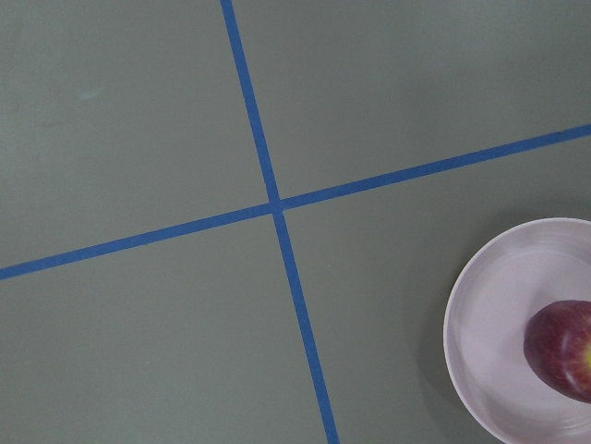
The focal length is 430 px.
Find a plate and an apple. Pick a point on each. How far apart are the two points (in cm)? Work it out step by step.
Plate: pixel (534, 265), depth ≈ 38.0 cm
Apple: pixel (557, 342), depth ≈ 32.3 cm
Offset across the image ≈ 5.4 cm
Depth offset = 38.0 - 32.3 = 5.7 cm
Straight-line distance = √(offset across the image² + depth offset²) = √(5.4² + 5.7²) = 7.9 cm
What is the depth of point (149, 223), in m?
0.393
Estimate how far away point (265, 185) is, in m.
0.394
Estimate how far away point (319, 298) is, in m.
0.389
